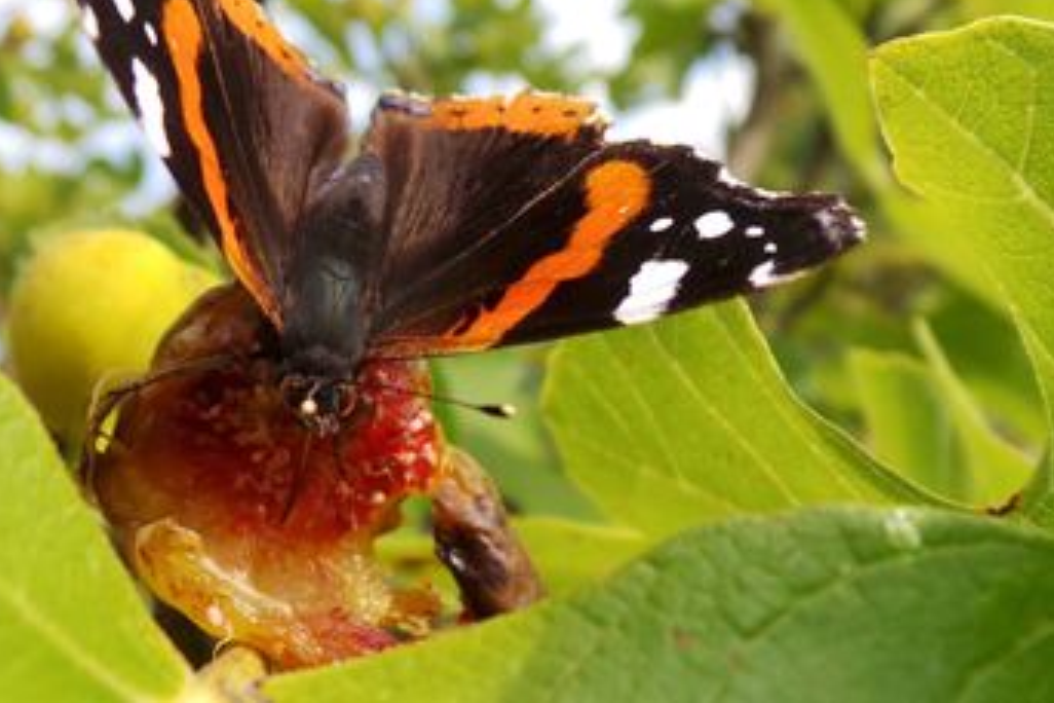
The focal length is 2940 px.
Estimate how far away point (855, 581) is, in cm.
16.3
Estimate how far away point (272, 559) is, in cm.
19.9
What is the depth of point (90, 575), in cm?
16.7
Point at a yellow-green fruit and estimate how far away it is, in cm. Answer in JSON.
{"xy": [93, 319], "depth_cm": 23.4}
